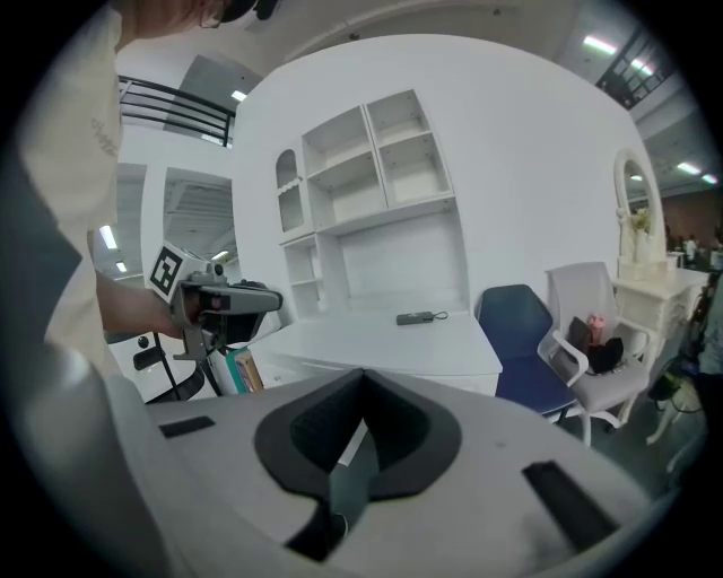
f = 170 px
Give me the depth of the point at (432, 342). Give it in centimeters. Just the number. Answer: 54.3
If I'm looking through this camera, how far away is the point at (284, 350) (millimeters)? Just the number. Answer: 660
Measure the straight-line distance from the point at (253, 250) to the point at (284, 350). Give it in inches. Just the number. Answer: 51.6
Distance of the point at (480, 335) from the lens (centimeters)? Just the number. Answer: 49.7
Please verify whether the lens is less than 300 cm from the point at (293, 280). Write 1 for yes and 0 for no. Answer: 1
